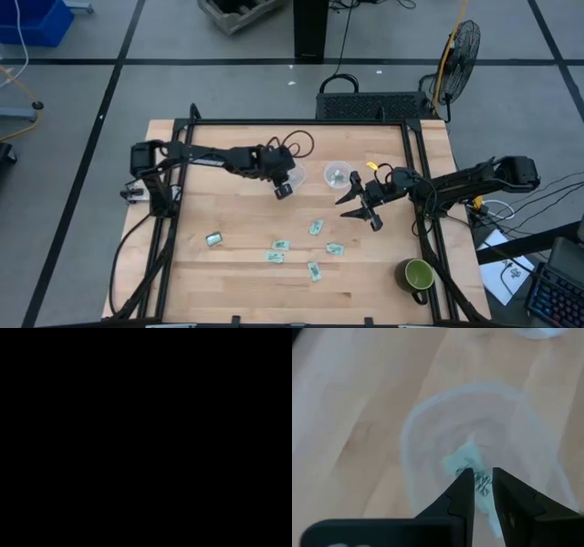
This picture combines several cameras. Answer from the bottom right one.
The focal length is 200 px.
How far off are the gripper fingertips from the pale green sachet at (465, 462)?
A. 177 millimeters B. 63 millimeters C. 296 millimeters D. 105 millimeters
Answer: B
